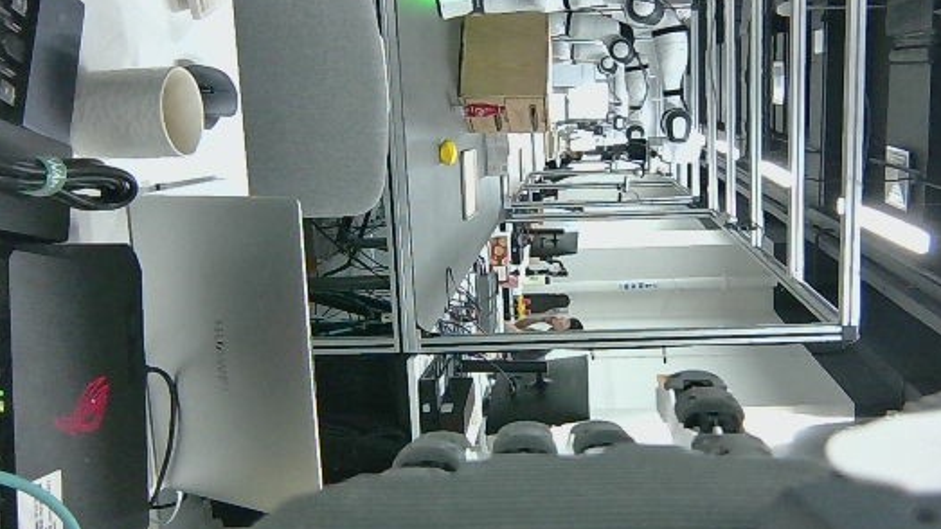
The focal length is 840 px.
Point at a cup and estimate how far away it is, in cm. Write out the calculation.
Pixel: (132, 112)
Opposite edges: (137, 69), (137, 157)
Size in pixels = 157 - 69 = 88 px
Actual size ≈ 8.0 cm
Distance from the camera = focal length × actual size / size in pixels = 840 × 8.0 / 88 = 76.4 cm
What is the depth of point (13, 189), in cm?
62.1
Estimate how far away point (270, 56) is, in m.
1.185
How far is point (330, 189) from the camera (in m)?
1.244
